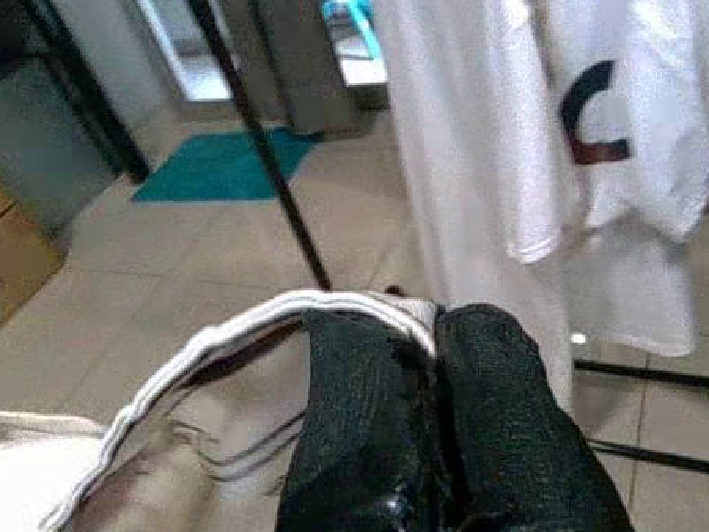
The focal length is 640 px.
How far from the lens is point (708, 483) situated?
0.868 meters

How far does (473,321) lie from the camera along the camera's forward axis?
0.083m

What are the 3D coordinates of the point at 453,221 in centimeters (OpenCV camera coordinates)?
(12.4, -5.6, 78.5)

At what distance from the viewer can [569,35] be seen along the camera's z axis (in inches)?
20.13

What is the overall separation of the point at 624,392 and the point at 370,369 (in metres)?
1.059

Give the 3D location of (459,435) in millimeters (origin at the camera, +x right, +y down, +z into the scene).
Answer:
(11, 18, 67)

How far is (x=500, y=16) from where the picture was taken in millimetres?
472

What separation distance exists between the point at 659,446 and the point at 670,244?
0.476m

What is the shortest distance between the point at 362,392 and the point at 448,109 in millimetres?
633

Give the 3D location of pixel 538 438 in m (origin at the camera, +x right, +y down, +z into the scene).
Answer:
(0.019, 0.018, 0.063)

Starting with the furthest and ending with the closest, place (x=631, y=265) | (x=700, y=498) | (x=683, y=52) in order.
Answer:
(x=700, y=498) → (x=631, y=265) → (x=683, y=52)

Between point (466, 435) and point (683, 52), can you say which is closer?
point (466, 435)

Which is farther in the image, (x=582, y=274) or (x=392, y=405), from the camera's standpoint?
(x=582, y=274)

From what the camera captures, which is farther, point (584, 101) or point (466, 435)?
point (584, 101)

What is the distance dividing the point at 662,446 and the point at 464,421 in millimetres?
1001

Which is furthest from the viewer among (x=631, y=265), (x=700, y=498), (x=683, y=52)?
(x=700, y=498)

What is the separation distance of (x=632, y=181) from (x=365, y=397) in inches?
19.71

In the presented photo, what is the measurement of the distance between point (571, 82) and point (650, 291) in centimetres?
24.3

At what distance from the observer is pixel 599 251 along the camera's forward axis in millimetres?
622

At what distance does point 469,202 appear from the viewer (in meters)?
0.747

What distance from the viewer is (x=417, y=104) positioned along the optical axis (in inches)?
27.54

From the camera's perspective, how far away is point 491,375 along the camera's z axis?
72 mm

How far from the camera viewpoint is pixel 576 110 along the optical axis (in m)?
0.551
